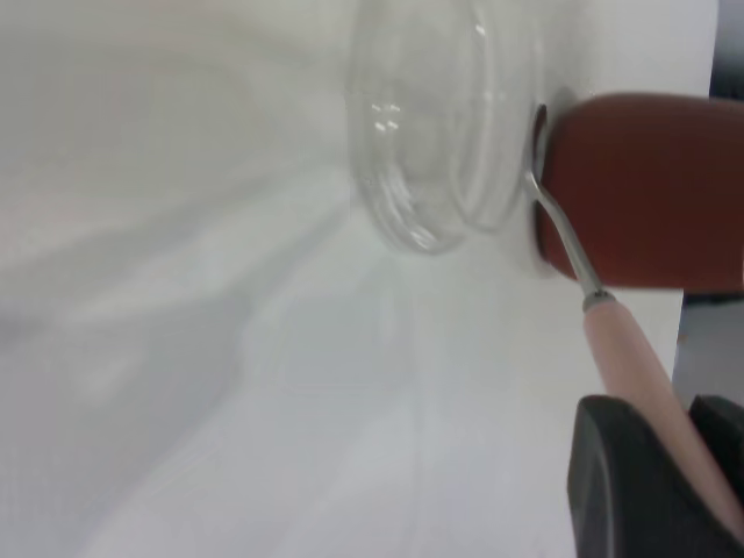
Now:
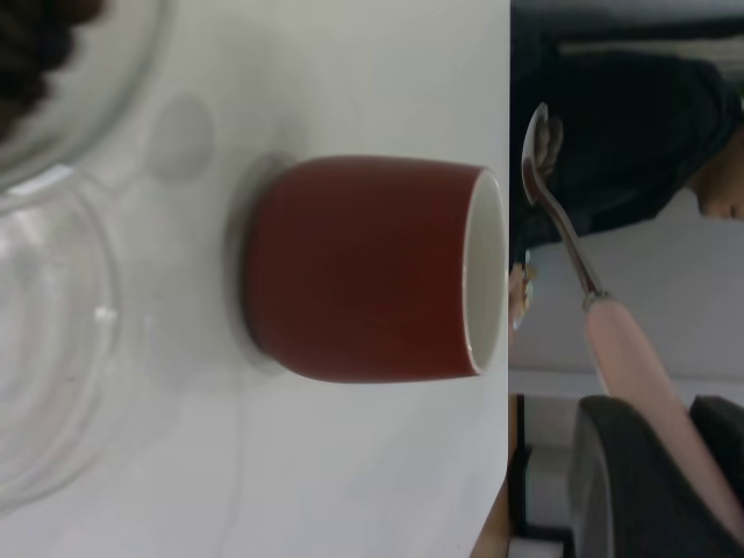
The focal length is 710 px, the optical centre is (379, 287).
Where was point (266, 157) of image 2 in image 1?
[561, 90]
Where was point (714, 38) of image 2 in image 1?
out of view
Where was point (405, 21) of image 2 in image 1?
[652, 24]
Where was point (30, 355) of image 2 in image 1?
[435, 162]
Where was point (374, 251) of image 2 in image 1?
[669, 156]
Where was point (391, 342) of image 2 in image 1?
[672, 237]
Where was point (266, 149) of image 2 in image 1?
[562, 83]
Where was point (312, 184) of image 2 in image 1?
[610, 105]
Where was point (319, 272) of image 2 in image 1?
[613, 172]
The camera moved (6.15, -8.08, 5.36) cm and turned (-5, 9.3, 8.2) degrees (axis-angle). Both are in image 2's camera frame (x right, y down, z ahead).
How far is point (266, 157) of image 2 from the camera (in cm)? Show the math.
In image 1: (561, 90)
Lens distortion: small
With the camera's turn undone = (561, 90) rotated by (5, -9.3, -8.2) degrees = (412, 11)
Parallax in x = 412 − 266 = 146 px
Pixels from centre = 412 − 379 = 33 px
Depth = (focal length × move right − pixels from centre × move ahead) / parallax = (710 × 6.15 − 33 × 5.36) / 146 = (4366.5 − 176.88) / 146 = 4189.62 / 146 = 28.7 cm
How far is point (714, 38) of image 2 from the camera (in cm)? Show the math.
In image 1: out of view, so can't triangulate
Depth ≈ 108.7 cm
